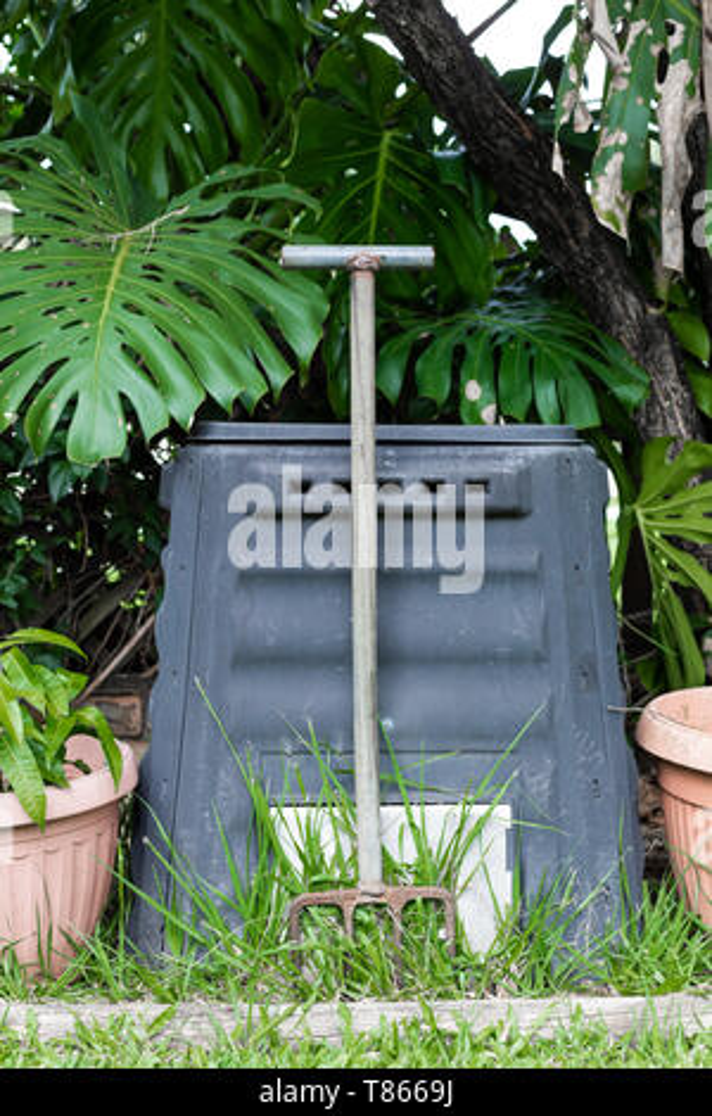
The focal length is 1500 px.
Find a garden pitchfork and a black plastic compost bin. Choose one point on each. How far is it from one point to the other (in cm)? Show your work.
Garden pitchfork: pixel (364, 592), depth ≈ 204.1 cm
Black plastic compost bin: pixel (421, 651), depth ≈ 214.4 cm
Offset in the image plane ≈ 12.0 cm
Depth offset = 214.4 − 204.1 = 10.3 cm
Straight-line distance = √(offset in the image plane² + depth offset²) = √(12.0² + 10.3²) = 15.8 cm
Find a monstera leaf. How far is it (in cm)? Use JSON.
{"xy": [513, 364], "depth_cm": 242.6}
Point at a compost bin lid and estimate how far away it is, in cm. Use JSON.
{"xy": [385, 433], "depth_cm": 215.6}
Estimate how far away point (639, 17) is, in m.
2.208
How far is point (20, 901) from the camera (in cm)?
201.2
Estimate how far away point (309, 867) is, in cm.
209.4
